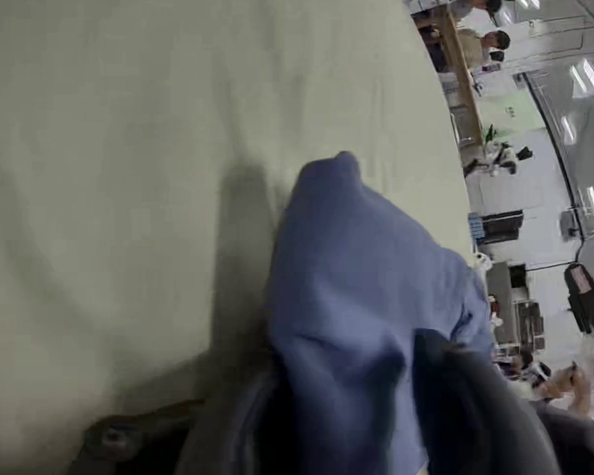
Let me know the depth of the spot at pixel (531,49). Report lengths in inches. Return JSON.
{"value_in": 146.8}
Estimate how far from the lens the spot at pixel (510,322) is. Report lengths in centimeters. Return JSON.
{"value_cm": 277.3}
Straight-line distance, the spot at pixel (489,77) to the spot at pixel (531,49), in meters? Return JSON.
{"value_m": 1.309}
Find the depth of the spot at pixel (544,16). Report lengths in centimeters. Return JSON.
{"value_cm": 319.1}
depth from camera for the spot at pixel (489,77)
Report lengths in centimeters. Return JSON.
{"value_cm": 469.9}
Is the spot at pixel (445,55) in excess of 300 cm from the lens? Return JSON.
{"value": false}
